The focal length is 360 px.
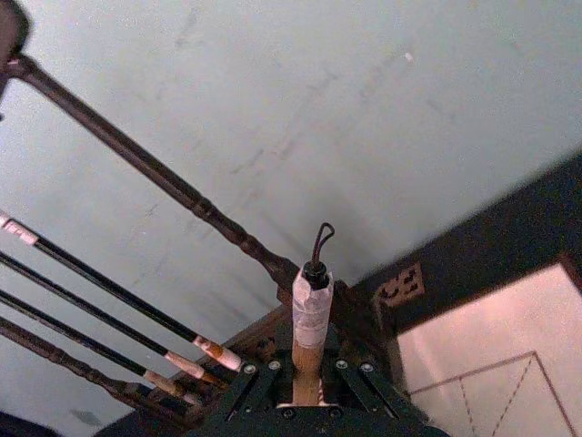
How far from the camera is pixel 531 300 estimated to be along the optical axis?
0.240 meters

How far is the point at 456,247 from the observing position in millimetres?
326

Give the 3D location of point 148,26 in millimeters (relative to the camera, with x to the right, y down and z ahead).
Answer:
(-108, -148, 273)

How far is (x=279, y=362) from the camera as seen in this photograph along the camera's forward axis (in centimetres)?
14.8

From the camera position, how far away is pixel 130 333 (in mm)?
295

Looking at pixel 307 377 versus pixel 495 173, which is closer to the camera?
pixel 307 377

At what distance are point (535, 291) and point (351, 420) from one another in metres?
0.204

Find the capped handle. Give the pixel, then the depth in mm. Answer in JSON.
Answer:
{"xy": [309, 309], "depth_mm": 133}

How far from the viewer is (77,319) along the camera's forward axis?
534mm

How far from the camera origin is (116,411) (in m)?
0.719

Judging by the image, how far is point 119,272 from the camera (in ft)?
1.495

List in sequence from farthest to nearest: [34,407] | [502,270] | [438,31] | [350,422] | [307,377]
[34,407] > [502,270] > [438,31] > [307,377] > [350,422]

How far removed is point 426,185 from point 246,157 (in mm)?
167

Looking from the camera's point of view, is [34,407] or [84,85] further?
[34,407]

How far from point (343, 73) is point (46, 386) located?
78.8 centimetres

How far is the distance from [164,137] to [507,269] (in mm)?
311

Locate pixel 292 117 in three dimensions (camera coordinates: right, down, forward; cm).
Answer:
(0.3, -8.6, 30.5)

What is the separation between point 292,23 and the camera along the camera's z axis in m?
0.261
